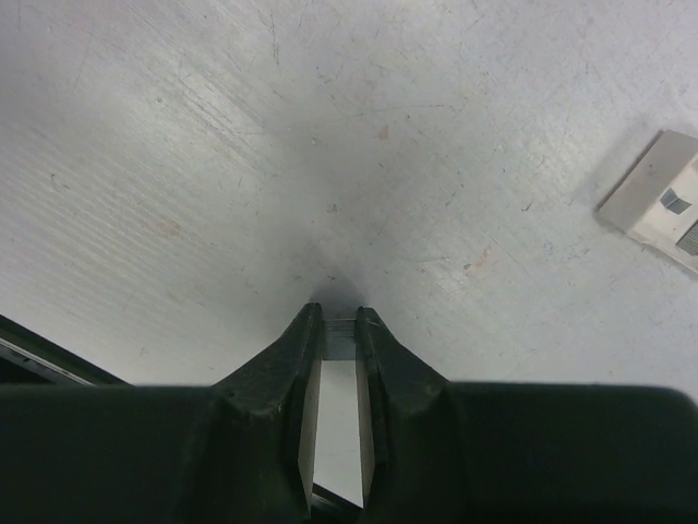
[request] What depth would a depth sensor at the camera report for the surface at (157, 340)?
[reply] around 155 mm
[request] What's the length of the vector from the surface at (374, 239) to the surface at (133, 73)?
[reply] around 82 mm
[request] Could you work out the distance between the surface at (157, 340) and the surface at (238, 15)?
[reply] around 110 mm
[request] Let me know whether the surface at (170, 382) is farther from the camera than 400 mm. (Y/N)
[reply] N
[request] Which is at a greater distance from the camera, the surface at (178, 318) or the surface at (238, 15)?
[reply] the surface at (178, 318)
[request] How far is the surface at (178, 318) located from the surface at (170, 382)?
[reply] around 32 mm
